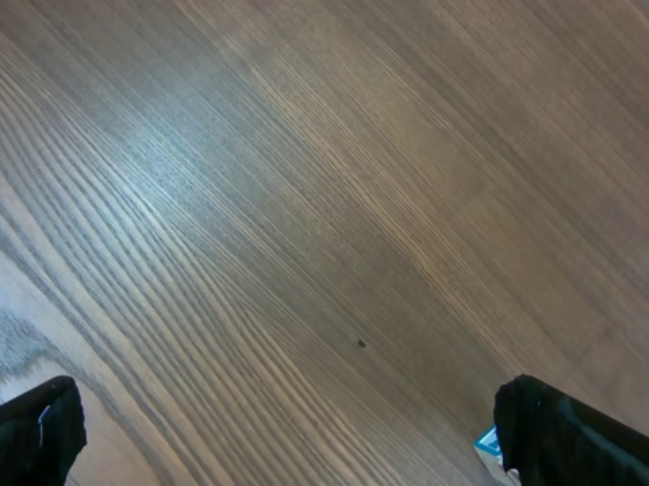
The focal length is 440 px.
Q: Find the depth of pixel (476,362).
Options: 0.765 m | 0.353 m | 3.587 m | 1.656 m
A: 0.353 m
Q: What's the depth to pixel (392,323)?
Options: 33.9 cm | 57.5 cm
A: 33.9 cm
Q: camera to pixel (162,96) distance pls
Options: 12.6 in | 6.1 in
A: 12.6 in
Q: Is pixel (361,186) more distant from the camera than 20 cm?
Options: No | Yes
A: Yes
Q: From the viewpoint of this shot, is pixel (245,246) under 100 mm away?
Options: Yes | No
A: No
